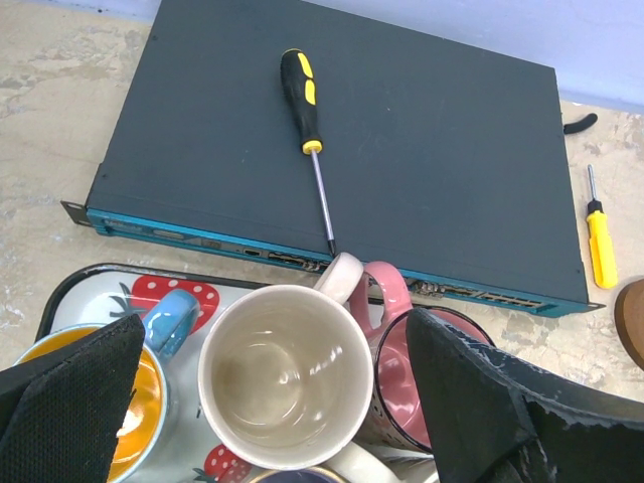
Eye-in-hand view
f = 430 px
Question: From the camera's view, is the claim 'the pink cup located at [392, 427] is not left of the orange-inside cup located at [141, 423]' mistaken?
Answer: No.

Question: Seen from the camera, does reaching the pink cup located at [392, 427] from its right put the hand between the blue-handled cup located at [170, 319] and the pink cup located at [392, 427]?
Answer: No.

Question: In top-left-origin pixel coordinates, would checking whether the y of the pink cup located at [392, 427] exceeds the y of the blue-handled cup located at [170, 319] return true?
Answer: Yes.

Question: Would the orange-inside cup located at [141, 423] be on the right or left hand side of a person looking over the camera's shoulder?
Answer: Left.

Question: Would nudging the camera rightward bring the blue-handled cup located at [170, 319] closer to the middle of the view?
Answer: No.

